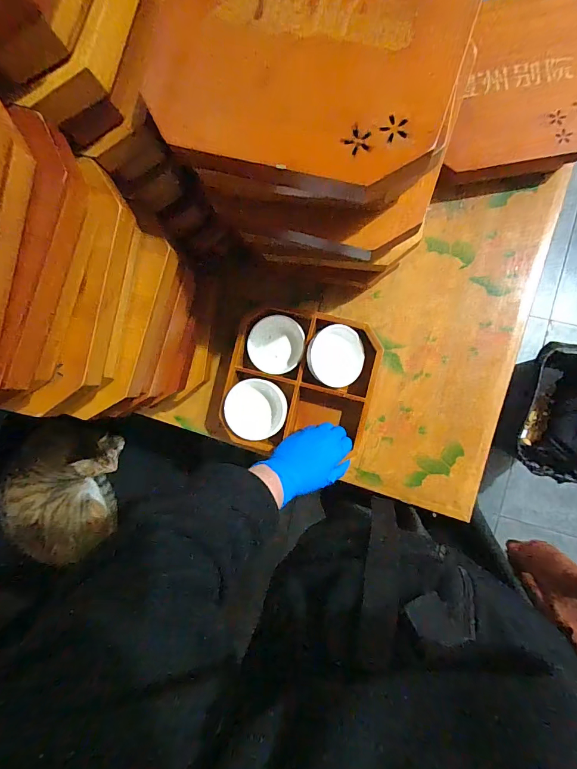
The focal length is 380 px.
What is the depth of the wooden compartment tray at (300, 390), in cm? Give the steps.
Endpoints: (225, 381), (374, 381)
Real size ≈ 21.5 cm
Size in the image = 374 − 225 = 149 px
Depth = focal length × real size ÷ size in the image = 380 × 21.5 ÷ 149 = 54.8 cm
